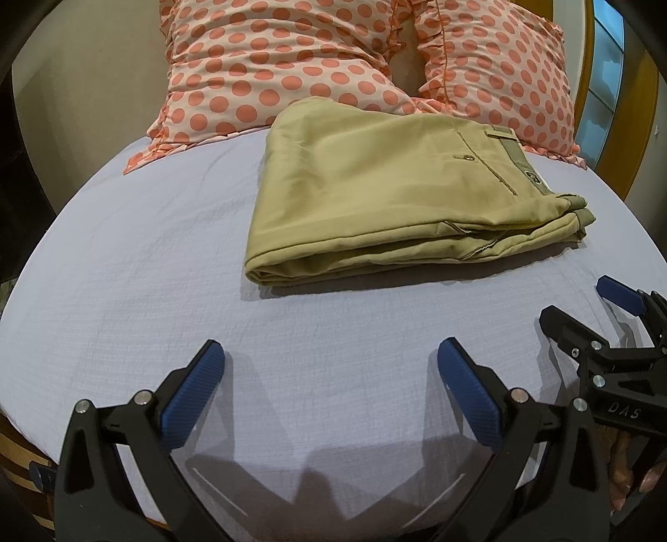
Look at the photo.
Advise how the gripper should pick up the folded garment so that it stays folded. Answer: Grip all the layers together along the thick folded edge and lift slowly while keeping it level.
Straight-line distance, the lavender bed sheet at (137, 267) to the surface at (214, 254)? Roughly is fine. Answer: 7cm
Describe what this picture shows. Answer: A folded olive-yellow garment lies on a pale bed sheet in front of two pillows with orange polka dots, with black gripper fingers with blue pads in the foreground.
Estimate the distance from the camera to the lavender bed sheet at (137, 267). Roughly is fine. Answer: 15cm
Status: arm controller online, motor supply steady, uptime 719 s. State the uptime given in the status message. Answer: 719 s
